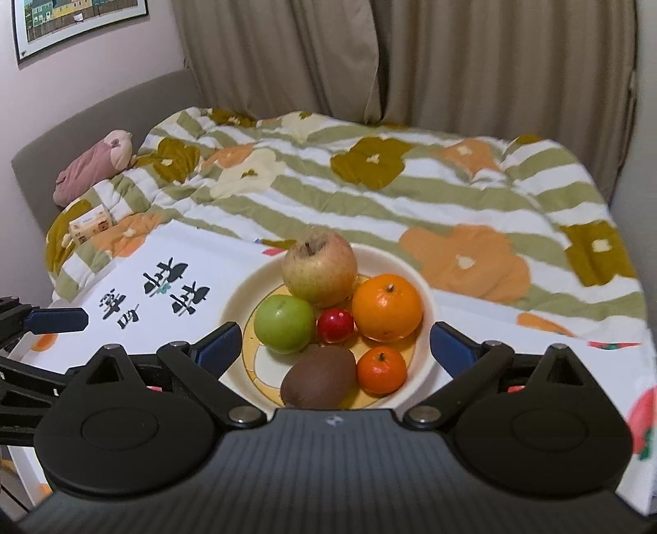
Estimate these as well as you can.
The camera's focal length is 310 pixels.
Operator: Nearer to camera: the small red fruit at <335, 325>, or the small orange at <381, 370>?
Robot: small orange
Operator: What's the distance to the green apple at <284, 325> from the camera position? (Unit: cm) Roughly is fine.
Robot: 24
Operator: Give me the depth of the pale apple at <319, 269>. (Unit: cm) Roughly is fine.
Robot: 26
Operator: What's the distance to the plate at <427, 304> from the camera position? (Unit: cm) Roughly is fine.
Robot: 26
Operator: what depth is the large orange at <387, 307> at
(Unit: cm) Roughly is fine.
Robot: 24
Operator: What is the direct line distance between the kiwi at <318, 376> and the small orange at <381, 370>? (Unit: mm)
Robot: 47
